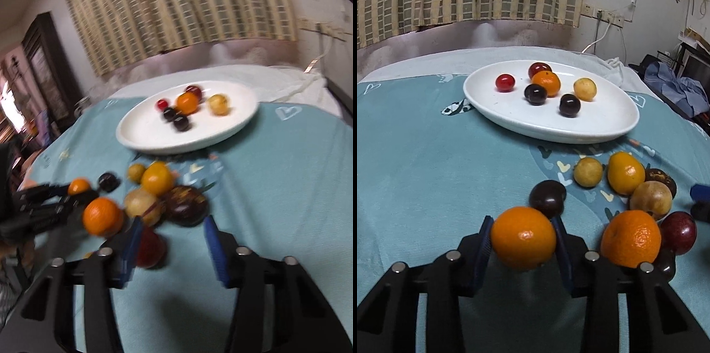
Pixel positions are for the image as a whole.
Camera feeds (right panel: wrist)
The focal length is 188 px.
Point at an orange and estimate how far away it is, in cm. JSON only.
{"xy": [523, 242], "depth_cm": 9.0}
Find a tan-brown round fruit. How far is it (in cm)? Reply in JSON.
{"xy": [651, 199], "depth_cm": 12.2}
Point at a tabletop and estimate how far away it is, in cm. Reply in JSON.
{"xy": [405, 168], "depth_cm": 16.2}
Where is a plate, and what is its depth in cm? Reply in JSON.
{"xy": [598, 125], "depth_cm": 23.2}
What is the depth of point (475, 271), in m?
0.071
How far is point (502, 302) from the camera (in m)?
0.098
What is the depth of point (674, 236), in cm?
10.8
